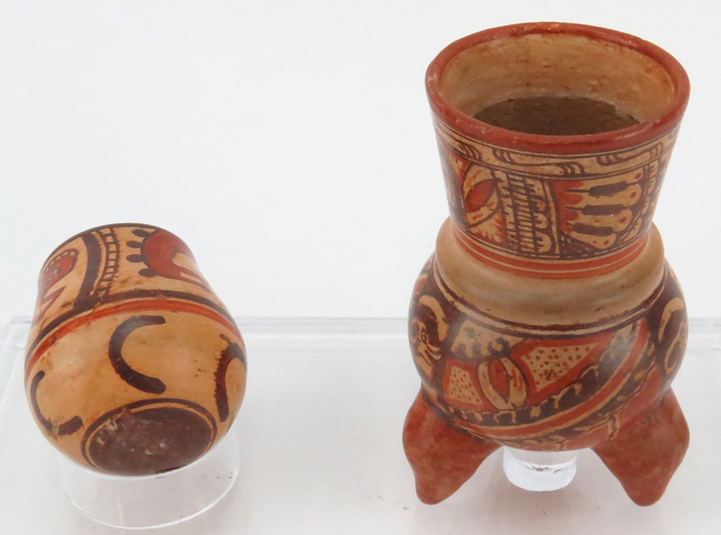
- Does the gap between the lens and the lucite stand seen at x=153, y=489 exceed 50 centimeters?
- yes
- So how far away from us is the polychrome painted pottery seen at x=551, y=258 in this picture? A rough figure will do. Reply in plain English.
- Depth: 74 centimeters.
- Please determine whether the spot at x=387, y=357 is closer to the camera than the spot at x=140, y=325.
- no
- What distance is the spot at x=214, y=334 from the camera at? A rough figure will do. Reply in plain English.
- Around 81 centimeters.
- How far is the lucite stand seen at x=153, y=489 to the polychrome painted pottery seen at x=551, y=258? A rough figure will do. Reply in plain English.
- Around 26 centimeters.
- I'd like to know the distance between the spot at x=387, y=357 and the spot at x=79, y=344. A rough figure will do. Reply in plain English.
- Best guess: 24 centimeters.
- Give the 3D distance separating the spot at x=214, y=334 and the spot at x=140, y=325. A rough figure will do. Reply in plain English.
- About 4 centimeters, straight-line.
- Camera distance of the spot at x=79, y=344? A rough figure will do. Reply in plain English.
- 79 centimeters.
